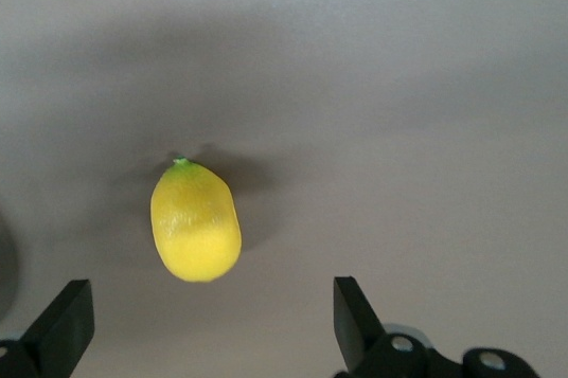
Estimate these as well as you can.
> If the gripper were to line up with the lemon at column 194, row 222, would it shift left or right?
left
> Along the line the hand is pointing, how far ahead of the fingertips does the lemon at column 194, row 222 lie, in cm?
10.2 centimeters
